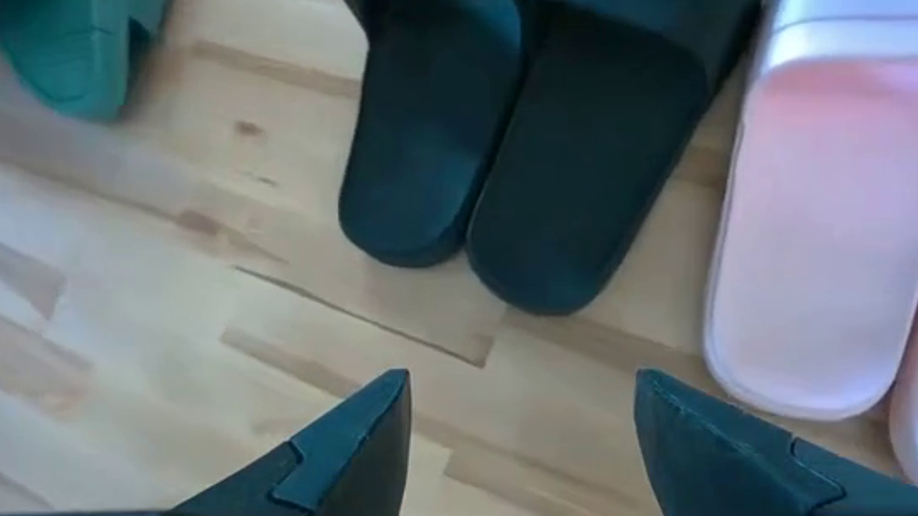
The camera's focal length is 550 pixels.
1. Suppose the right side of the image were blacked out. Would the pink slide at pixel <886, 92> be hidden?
yes
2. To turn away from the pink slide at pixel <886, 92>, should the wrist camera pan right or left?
left
